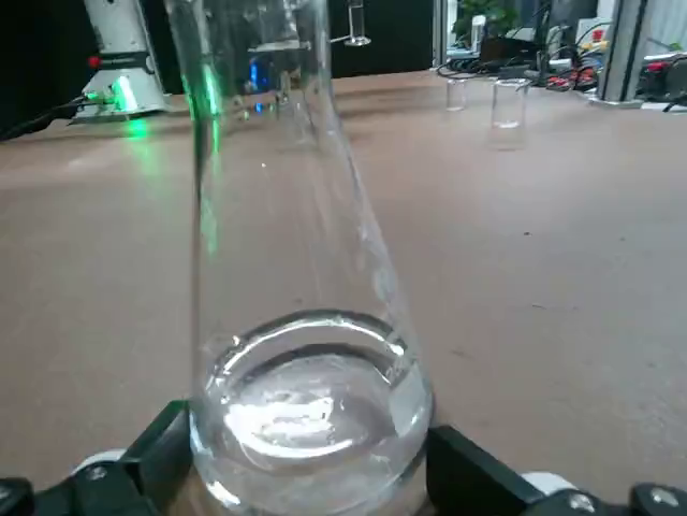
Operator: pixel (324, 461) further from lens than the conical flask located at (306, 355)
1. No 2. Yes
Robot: 1
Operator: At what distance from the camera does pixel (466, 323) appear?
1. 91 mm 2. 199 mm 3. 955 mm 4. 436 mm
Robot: 2
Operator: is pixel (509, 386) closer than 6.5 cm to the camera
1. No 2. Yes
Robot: 1
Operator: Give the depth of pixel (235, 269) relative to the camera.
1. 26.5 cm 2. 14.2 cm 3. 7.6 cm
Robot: 1
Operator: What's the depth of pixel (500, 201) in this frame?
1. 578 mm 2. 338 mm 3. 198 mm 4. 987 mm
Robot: 2
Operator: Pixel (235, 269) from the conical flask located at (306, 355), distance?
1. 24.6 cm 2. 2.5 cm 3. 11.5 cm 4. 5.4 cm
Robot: 3
